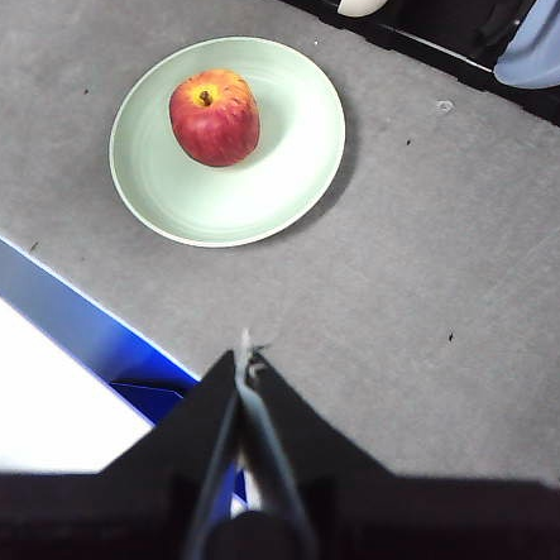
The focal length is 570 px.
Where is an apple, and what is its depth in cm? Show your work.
Pixel: (215, 116)
Opposite edges: (196, 75), (234, 163)
Size in the image = sqrt((234 - 196)**2 + (163 - 75)**2) = 96 px
True size ~ 7.4 cm
Depth = focal length * true size / size in the image = 570 * 7.4 / 96 = 43.9 cm
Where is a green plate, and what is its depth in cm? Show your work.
Pixel: (297, 162)
Opposite edges: (109, 142), (344, 142)
Size in the image = 344 - 109 = 235 px
True size ~ 19.7 cm
Depth = focal length * true size / size in the image = 570 * 19.7 / 235 = 47.8 cm
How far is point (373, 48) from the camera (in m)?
0.51
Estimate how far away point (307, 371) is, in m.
0.42
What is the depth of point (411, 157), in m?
0.47
